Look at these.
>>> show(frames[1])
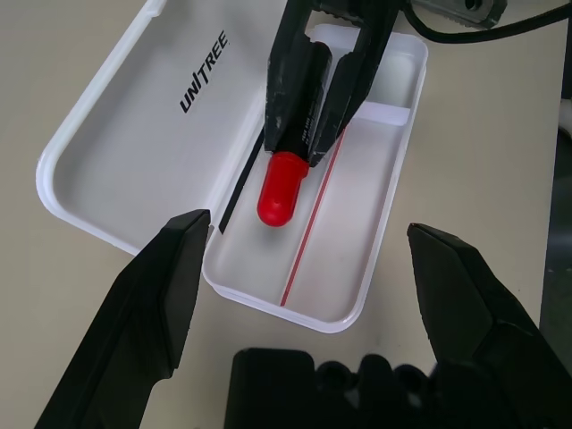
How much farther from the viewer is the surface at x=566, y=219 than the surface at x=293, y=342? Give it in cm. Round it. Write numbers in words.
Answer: Eighteen centimetres
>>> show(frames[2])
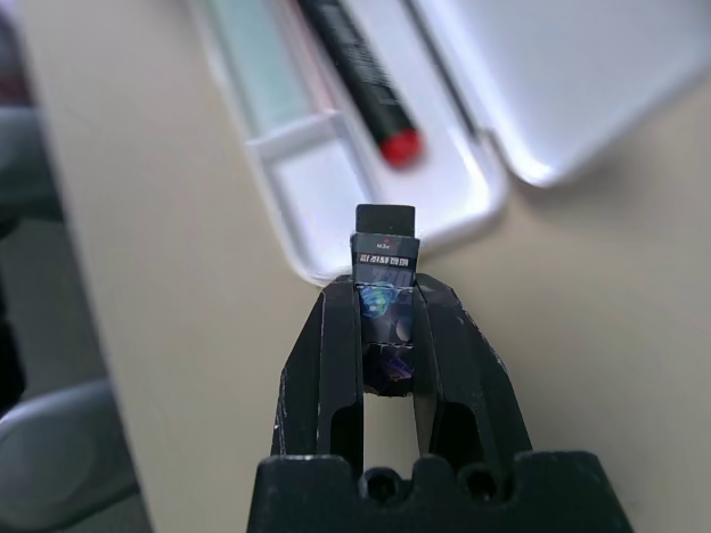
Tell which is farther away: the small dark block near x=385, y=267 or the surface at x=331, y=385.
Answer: The small dark block near x=385, y=267
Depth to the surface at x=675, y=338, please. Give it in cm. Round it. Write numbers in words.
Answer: Sixteen centimetres
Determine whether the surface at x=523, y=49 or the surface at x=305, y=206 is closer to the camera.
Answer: The surface at x=523, y=49
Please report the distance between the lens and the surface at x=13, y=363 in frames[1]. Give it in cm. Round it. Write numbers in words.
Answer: Nineteen centimetres
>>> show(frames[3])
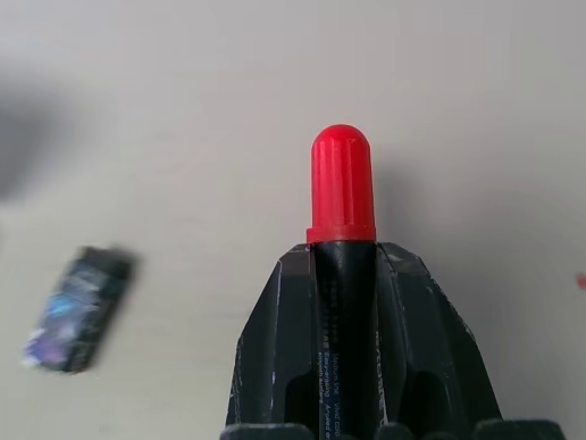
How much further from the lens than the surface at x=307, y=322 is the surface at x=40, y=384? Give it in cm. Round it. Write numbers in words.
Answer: Eight centimetres
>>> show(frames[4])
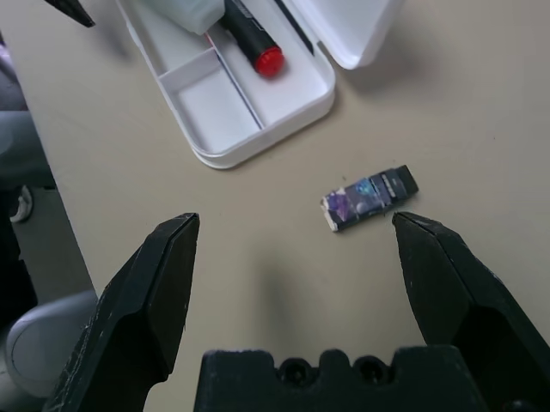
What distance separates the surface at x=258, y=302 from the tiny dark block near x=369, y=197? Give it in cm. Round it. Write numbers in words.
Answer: Seven centimetres
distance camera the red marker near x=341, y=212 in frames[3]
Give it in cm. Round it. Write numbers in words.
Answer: Twelve centimetres
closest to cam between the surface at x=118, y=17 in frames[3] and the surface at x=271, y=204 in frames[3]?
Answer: The surface at x=271, y=204 in frames[3]
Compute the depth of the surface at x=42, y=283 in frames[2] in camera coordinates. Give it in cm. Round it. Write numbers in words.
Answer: Eighty-three centimetres
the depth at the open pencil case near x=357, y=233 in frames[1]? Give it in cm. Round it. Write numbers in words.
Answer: Nineteen centimetres
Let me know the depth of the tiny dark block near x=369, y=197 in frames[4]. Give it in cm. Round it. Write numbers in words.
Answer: Sixteen centimetres
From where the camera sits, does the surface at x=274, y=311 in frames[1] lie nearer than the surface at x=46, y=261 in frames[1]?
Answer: Yes
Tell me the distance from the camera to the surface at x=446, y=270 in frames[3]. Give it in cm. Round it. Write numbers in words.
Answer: Sixteen centimetres
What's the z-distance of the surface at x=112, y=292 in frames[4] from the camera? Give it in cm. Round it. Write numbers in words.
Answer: Eight centimetres
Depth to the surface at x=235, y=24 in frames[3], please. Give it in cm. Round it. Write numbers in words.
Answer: Twenty centimetres
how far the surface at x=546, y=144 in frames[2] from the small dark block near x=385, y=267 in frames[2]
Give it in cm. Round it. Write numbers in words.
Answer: Seven centimetres
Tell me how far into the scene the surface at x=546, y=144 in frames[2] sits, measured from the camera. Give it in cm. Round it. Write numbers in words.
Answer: Fifteen centimetres
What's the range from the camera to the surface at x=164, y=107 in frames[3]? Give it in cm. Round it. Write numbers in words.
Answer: Nineteen centimetres
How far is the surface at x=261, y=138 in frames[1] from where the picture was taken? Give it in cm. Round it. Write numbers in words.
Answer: Twenty-two centimetres
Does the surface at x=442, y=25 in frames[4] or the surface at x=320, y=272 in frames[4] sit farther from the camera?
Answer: The surface at x=442, y=25 in frames[4]
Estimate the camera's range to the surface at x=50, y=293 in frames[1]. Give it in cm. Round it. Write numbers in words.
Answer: Twenty centimetres
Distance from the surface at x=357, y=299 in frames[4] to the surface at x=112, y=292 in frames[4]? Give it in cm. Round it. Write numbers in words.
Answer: Eleven centimetres
